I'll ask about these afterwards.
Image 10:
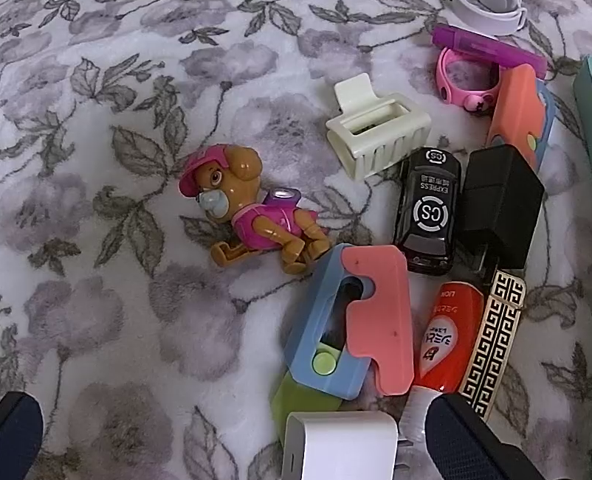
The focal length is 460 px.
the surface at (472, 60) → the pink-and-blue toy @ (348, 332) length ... 21.9cm
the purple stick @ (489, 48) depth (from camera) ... 26.3cm
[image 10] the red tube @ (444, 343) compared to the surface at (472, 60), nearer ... the red tube @ (444, 343)
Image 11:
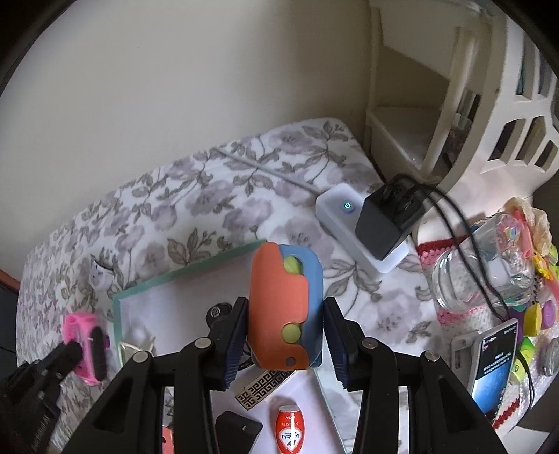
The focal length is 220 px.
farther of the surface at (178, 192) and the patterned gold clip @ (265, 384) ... the surface at (178, 192)
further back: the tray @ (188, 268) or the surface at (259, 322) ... the tray @ (188, 268)
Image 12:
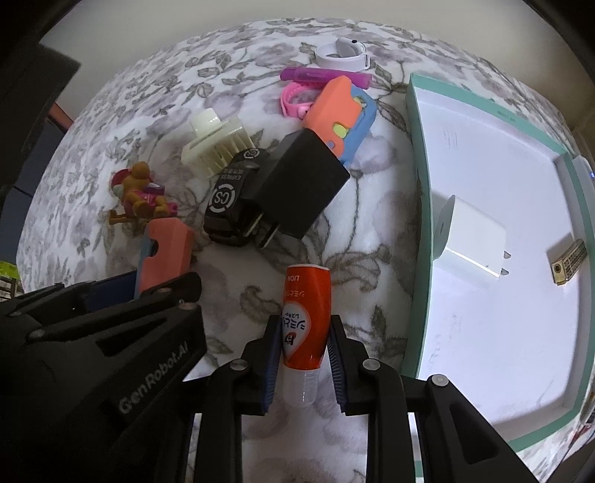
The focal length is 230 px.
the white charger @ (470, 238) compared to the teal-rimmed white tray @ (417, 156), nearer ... the white charger
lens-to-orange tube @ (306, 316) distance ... 10.5cm
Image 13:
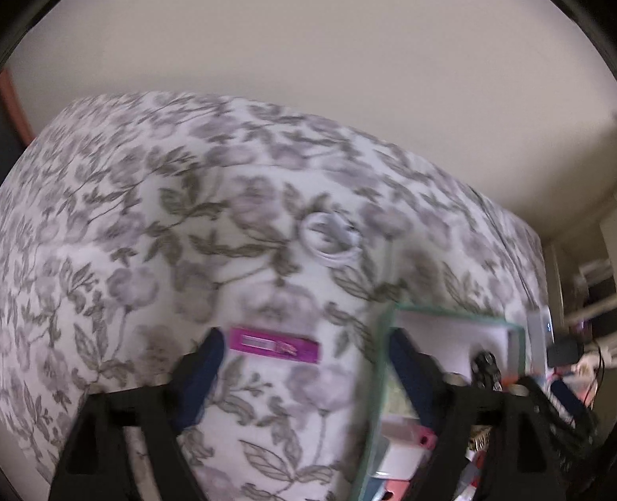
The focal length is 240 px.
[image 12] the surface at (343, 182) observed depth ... 12.7cm
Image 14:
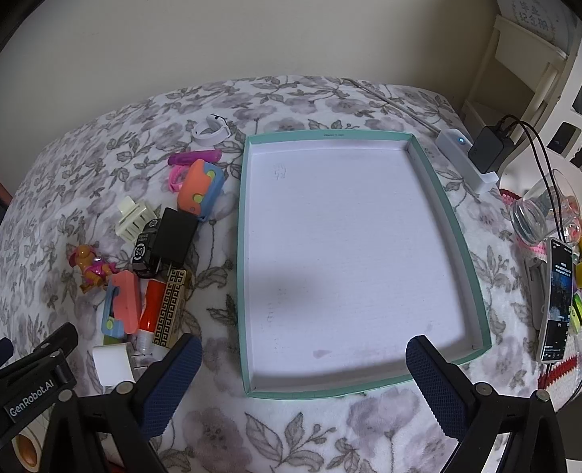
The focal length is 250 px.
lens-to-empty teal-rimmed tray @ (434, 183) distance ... 26.4cm
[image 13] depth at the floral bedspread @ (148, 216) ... 23.1cm
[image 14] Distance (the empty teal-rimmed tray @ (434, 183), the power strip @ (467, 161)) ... 9.3cm
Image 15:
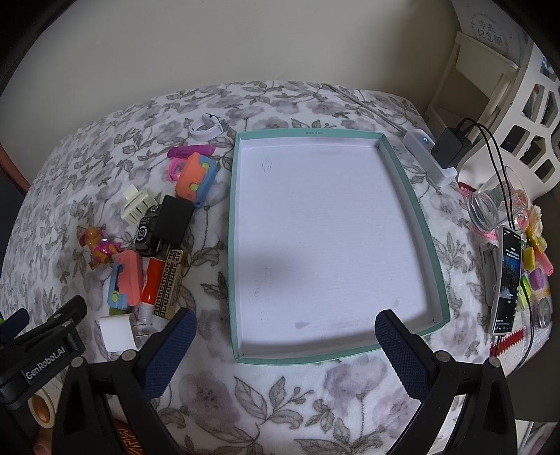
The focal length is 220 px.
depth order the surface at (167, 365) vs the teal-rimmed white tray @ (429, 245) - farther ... the teal-rimmed white tray @ (429, 245)
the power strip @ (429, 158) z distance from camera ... 27.8cm
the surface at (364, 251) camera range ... 23.6cm
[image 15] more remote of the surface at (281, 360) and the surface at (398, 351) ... the surface at (281, 360)
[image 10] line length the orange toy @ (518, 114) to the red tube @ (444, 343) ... 13.7cm
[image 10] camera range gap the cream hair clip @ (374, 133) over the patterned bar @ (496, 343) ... 3.2cm
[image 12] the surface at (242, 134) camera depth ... 13.9cm
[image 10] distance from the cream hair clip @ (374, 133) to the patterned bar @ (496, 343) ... 12.1cm
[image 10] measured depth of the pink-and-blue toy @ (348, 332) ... 19.9cm
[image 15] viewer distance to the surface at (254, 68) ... 38.1cm
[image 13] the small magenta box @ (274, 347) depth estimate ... 19.1cm
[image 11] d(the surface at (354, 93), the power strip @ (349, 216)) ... 30.0cm
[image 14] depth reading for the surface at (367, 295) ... 22.0cm
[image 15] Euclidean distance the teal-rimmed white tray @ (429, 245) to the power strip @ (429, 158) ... 17.2cm
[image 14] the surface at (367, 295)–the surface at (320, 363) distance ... 7.7cm
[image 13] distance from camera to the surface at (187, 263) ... 21.8cm
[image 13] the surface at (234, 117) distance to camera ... 32.1cm
